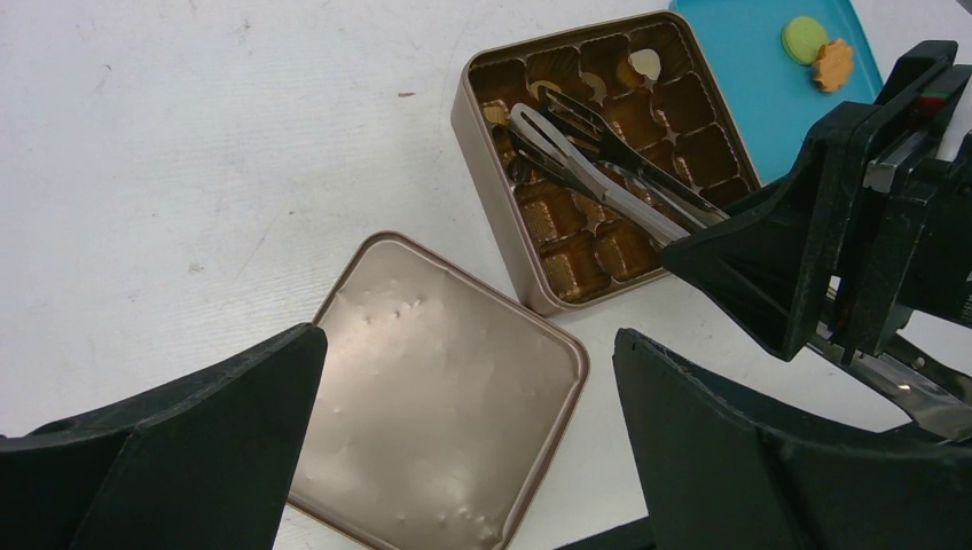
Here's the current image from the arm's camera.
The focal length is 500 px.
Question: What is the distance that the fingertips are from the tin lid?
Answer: Around 20.2 centimeters to the tin lid.

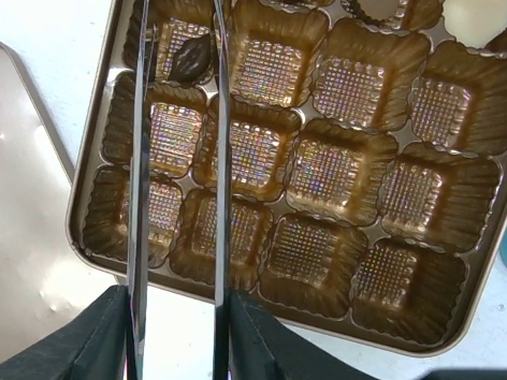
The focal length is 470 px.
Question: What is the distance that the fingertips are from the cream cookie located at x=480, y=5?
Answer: Around 19.2 centimeters to the cream cookie located at x=480, y=5.

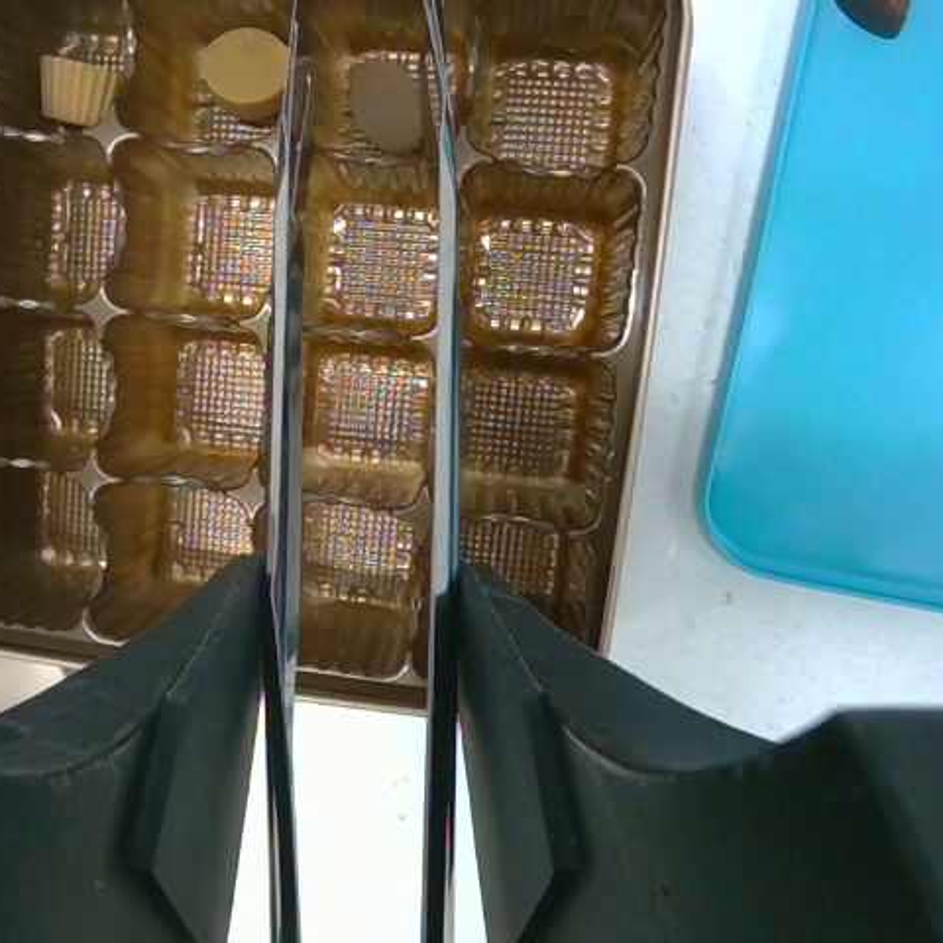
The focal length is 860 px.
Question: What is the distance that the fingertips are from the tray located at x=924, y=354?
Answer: Around 18.4 centimeters to the tray located at x=924, y=354.

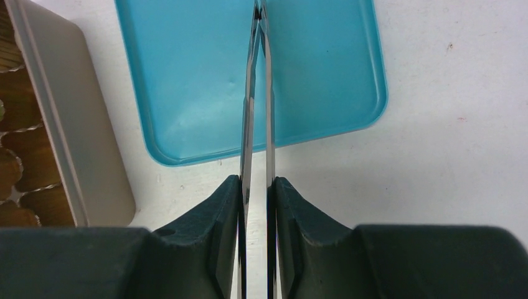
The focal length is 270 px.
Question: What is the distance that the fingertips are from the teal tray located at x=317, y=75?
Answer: Around 10.2 centimeters to the teal tray located at x=317, y=75.

